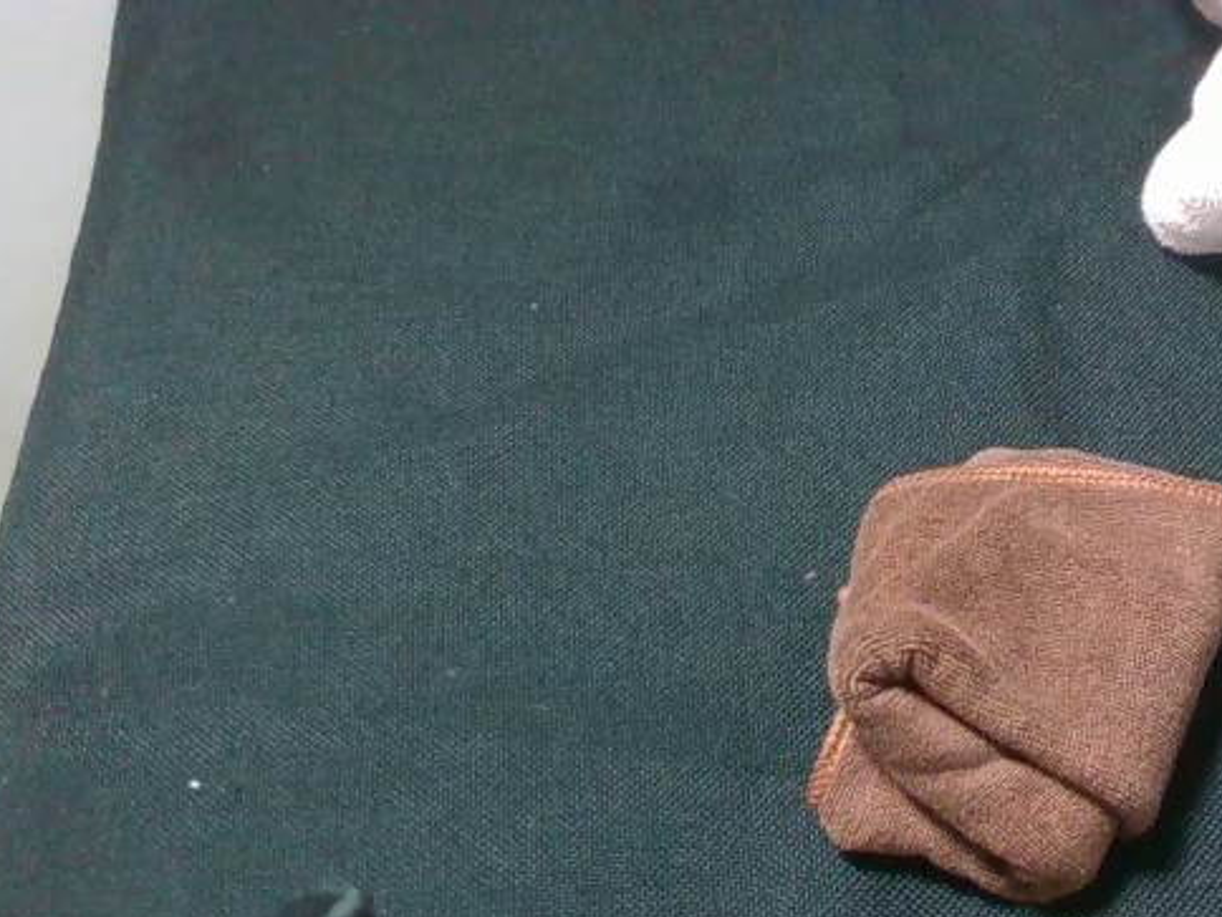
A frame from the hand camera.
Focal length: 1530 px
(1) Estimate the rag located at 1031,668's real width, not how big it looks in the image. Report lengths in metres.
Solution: Just about 0.09 metres.
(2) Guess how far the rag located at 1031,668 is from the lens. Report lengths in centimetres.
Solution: Depth: 36 centimetres.
